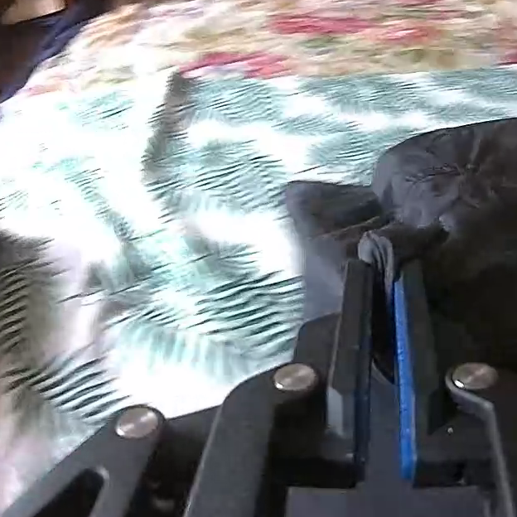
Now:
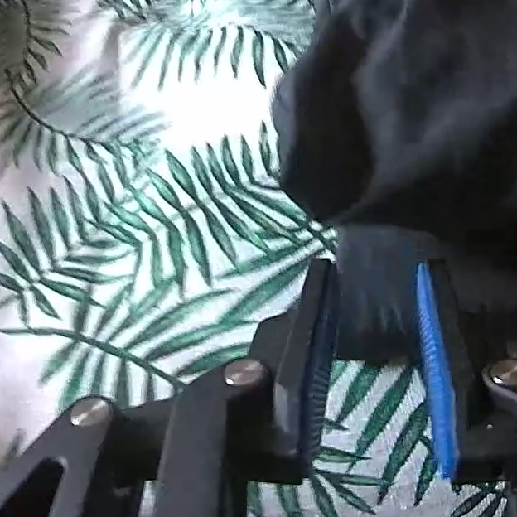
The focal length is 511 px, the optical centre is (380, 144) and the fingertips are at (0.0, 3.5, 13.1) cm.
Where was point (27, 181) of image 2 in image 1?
[38, 449]
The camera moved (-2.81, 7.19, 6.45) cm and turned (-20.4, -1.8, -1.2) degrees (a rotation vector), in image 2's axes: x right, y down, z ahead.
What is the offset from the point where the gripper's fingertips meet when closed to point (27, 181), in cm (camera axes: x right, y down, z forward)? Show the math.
Same point in image 1: (38, 449)
Lens distortion: too large to triangulate
Estimated depth ≈ 20.1 cm
Right of the camera ≈ -16.8 cm
Down from the camera ≈ 1.8 cm
Offset = (right, down, depth) - fingertips = (-16.8, 1.8, 20.1) - (0.0, 3.5, 13.1) = (-16.8, -1.7, 7.0) cm
Is that point where the fingertips would close? no
